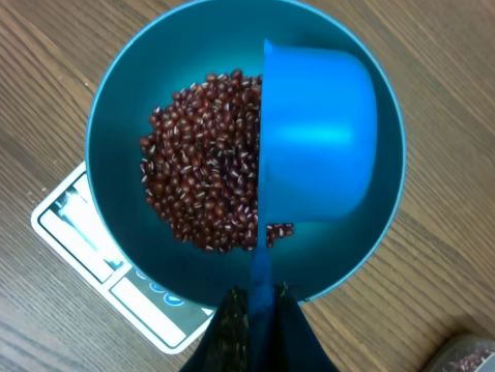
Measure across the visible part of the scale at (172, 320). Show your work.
True span ≈ 15.2 cm
Edges: (54, 190), (188, 345)
Span in the image = √((188 − 54)² + (345 − 190)²) = 205 px
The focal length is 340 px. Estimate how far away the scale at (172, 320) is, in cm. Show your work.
Depth = focal length × true span / span in the image = 340 × 15.2 / 205 = 25.2 cm
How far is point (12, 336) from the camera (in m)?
0.255
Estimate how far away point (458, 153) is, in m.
0.299
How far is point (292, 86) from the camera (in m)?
0.128
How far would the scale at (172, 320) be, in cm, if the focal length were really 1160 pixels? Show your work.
Depth = focal length × true span / span in the image = 1160 × 15.2 / 205 = 86.0 cm
